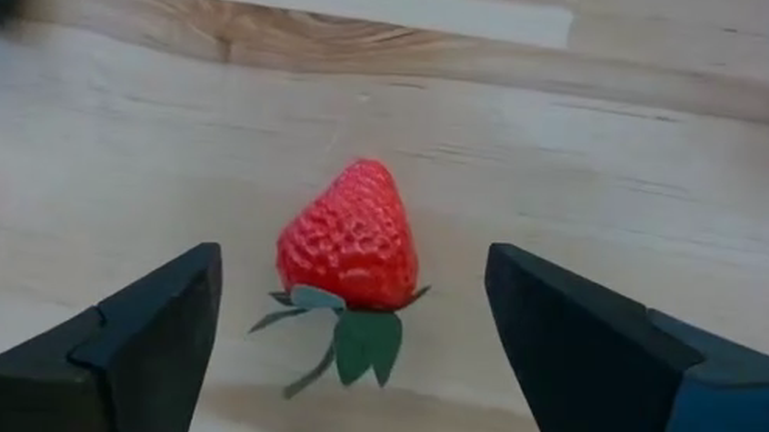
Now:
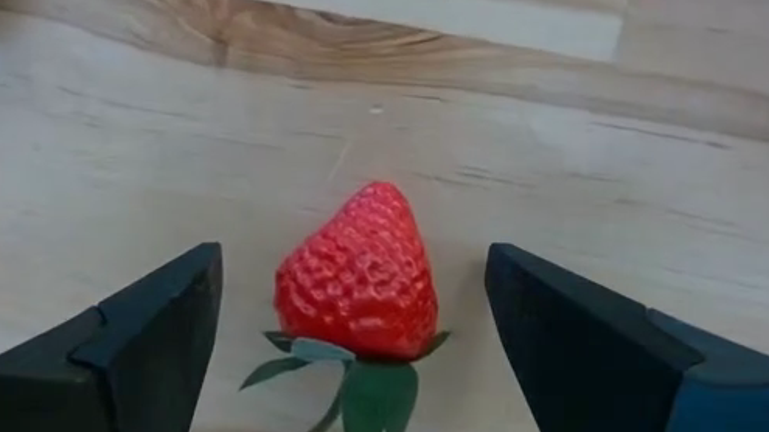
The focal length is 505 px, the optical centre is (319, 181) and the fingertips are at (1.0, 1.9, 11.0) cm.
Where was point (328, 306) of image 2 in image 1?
[321, 260]
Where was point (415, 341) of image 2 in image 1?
[397, 288]
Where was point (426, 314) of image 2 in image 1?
[406, 266]
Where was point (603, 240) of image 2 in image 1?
[567, 207]
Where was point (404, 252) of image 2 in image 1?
[385, 215]
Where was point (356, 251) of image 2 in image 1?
[343, 215]
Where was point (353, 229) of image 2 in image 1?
[341, 197]
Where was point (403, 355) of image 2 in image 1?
[386, 300]
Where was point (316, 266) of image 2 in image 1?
[310, 228]
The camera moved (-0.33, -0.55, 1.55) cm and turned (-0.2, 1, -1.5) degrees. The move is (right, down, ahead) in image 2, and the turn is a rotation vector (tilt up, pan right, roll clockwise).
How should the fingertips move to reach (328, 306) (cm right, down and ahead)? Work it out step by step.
In image 1: (321, 260)
Lens distortion: small
Corrected for the turn = (321, 260) rotated by (0.2, -1, 1.5) degrees = (310, 258)
Parallax in y = 258 - 306 = -48 px
Pixels from centre = 258 - 181 = 77 px
Depth = (focal length * move down - pixels from centre * move ahead) / parallax = (505 * (-0.55) - 77 * 1.55) / (-48) = (-277.75 - 119.35) / (-48) = -397.1 / (-48) = 8.3 cm
Right of the camera = (x - centre x) * depth / focal length = (328 - 319) * 8.3 / 505 = 0.1 cm
Down from the camera = (y - centre y) * depth / focal length = (306 - 181) * 8.3 / 505 = 2.1 cm
Offset = (right, down, depth) - fingertips = (0.1, 2.1, 8.3) - (1.0, 1.9, 11.0) = (-0.9, 0.2, -2.7) cm
Between the fingers? maybe
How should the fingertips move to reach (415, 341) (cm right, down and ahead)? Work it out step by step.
In image 1: (397, 288)
Lens distortion: small
Corrected for the turn = (397, 288) rotated by (0.2, -1, 1.5) degrees = (385, 288)
Parallax in y = 288 - 341 = -53 px
Pixels from centre = 288 - 181 = 107 px
Depth = (focal length * move down - pixels from centre * move ahead) / parallax = (505 * (-0.55) - 107 * 1.55) / (-53) = (-277.75 - 165.85) / (-53) = -443.6 / (-53) = 8.4 cm
Right of the camera = (x - centre x) * depth / focal length = (415 - 319) * 8.4 / 505 = 1.6 cm
Down from the camera = (y - centre y) * depth / focal length = (341 - 181) * 8.4 / 505 = 2.7 cm
Offset = (right, down, depth) - fingertips = (1.6, 2.7, 8.4) - (1.0, 1.9, 11.0) = (0.6, 0.8, -2.6) cm
Between the fingers? maybe
